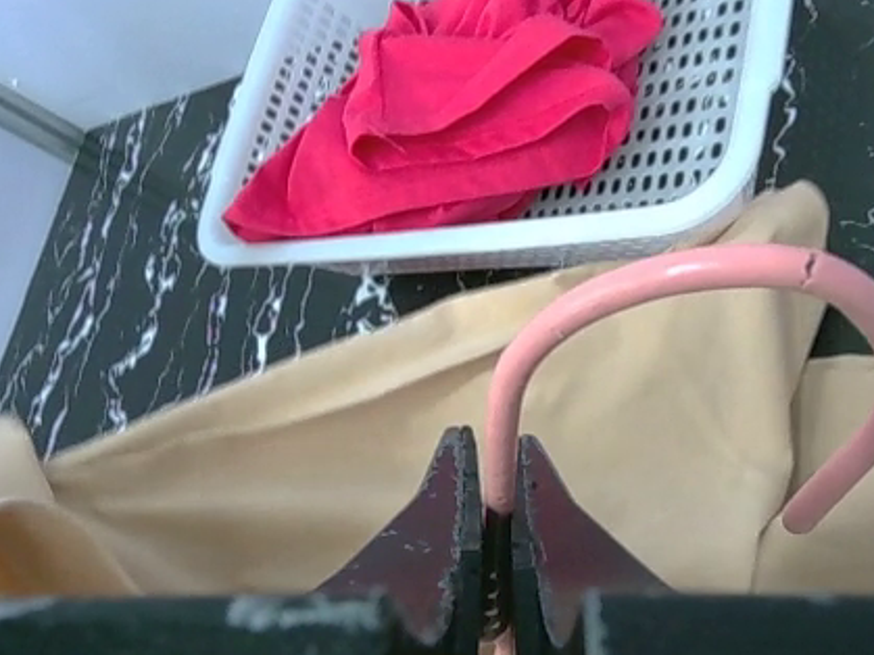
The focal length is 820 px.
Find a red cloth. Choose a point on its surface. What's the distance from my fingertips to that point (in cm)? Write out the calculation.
Where the fingertips would meet: pixel (499, 451), depth ≈ 14.9 cm
Red cloth: pixel (489, 96), depth ≈ 42.9 cm
Ahead = object depth - fingertip depth = 42.9 - 14.9 = 28.0 cm
Right of the fingertips ≈ -0.9 cm
Down from the fingertips ≈ -15.0 cm
Total distance = √(ahead² + right² + down²) = √(28.0² + (-0.9)² + (-15.0)²) = 31.8 cm
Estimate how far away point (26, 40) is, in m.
0.753
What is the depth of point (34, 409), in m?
0.749
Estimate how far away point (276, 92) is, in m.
0.535
